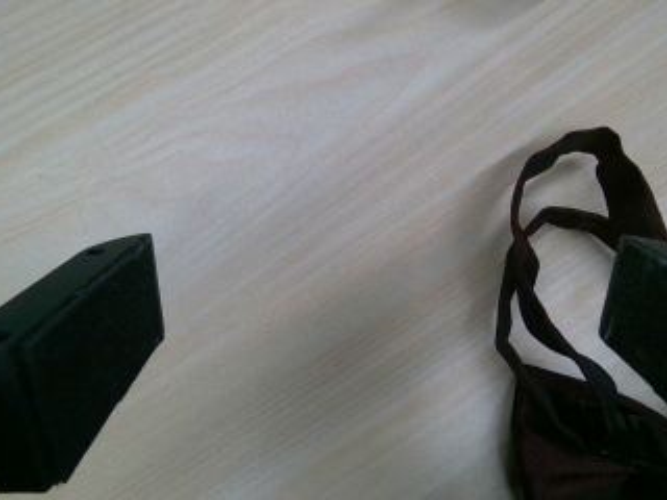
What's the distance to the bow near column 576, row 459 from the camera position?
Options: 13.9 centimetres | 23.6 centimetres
13.9 centimetres
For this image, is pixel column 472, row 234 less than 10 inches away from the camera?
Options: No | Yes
Yes
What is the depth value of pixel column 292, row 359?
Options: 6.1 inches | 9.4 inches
6.1 inches
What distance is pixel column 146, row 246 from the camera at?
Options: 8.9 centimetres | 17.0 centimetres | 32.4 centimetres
8.9 centimetres
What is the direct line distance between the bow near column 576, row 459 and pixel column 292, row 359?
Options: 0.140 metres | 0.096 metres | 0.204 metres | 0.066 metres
0.096 metres
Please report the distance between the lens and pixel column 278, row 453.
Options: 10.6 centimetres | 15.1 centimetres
15.1 centimetres
